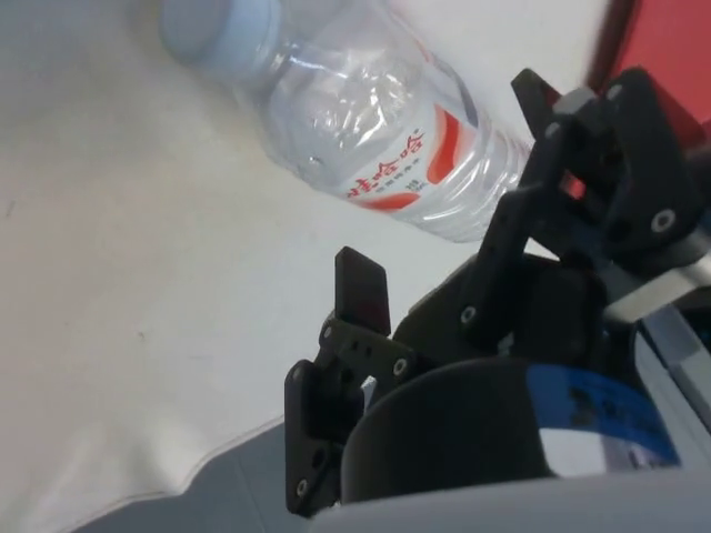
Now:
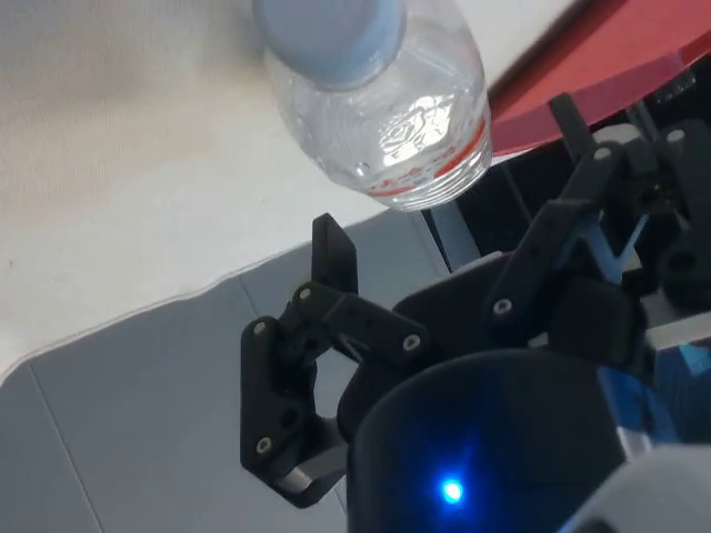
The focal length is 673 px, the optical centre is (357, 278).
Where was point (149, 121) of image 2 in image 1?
[192, 179]
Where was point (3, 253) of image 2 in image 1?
[130, 324]
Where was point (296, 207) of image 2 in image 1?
[409, 278]
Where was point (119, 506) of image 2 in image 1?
out of view
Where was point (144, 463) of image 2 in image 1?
out of view
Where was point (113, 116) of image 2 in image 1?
[155, 174]
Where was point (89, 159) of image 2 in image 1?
[157, 220]
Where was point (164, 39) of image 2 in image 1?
[160, 95]
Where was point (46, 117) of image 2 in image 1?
[96, 177]
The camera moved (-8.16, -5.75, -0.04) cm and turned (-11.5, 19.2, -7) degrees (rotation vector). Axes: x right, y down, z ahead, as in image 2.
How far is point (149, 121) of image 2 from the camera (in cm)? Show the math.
Same point in image 1: (192, 179)
Lens distortion: small
Without the rotation = (192, 179) rotated by (11.5, -19.2, 7) degrees = (-73, -35)
Shift in x = -73 - 149 = -222 px
Pixels from centre = -73 - 357 = -430 px
Depth = (focal length * move right - pixels from centre * move ahead) / shift = (673 * (-8.16) - (-430) * (-0.04)) / (-222) = (-5491.68 - 17.2) / (-222) = -5508.88 / (-222) = 24.8 cm
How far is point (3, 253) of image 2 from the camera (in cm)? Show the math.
Same point in image 1: (130, 324)
Lens distortion: small
Without the rotation = (130, 324) rotated by (11.5, -19.2, 7) degrees = (-167, 133)
Shift in x = -167 - 3 = -170 px
Pixels from centre = -167 - 357 = -524 px
Depth = (focal length * move right - pixels from centre * move ahead) / shift = (673 * (-8.16) - (-524) * (-0.04)) / (-170) = (-5491.68 - 20.96) / (-170) = -5512.64 / (-170) = 32.4 cm
